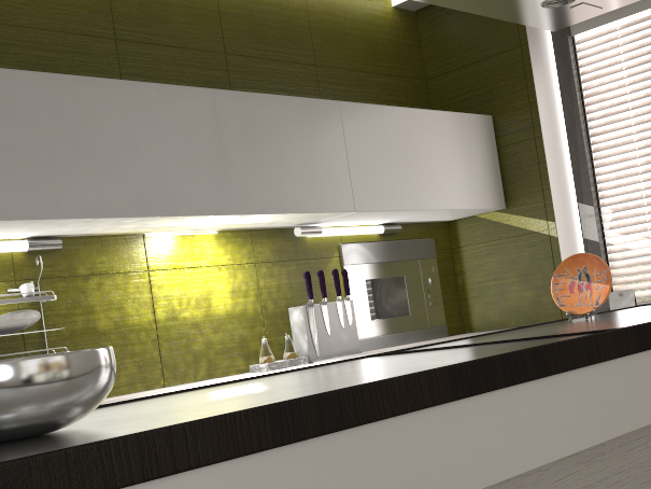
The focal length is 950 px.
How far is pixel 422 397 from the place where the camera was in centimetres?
139

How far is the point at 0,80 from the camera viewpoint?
2643 millimetres

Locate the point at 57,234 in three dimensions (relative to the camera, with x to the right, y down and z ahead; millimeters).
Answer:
(-856, -34, 3007)

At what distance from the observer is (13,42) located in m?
3.08

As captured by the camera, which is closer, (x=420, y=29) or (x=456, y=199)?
(x=456, y=199)

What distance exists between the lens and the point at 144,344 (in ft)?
10.7

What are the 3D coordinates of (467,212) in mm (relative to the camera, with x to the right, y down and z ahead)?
(637, -140, 4382)

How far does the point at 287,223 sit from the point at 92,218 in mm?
1069

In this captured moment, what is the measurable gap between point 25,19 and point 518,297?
8.16 feet

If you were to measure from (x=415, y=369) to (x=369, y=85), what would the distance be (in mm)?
3017

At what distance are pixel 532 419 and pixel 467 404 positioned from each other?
0.18 meters

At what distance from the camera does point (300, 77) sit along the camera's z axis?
13.4ft

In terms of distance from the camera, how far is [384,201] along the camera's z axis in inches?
150

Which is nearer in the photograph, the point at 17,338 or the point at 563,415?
the point at 563,415

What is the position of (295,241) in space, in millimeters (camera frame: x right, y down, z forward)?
(-124, -10, 3889)

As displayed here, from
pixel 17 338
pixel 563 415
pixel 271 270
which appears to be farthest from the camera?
pixel 271 270

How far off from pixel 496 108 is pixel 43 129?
2400 millimetres

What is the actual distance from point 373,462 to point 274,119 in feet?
7.47

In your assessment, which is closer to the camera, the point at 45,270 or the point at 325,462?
the point at 325,462

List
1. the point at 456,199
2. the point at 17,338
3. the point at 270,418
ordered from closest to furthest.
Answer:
the point at 270,418
the point at 17,338
the point at 456,199

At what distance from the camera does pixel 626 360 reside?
73.7 inches

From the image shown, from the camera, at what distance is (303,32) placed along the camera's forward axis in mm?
4137

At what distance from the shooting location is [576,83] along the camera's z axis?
14.5 feet
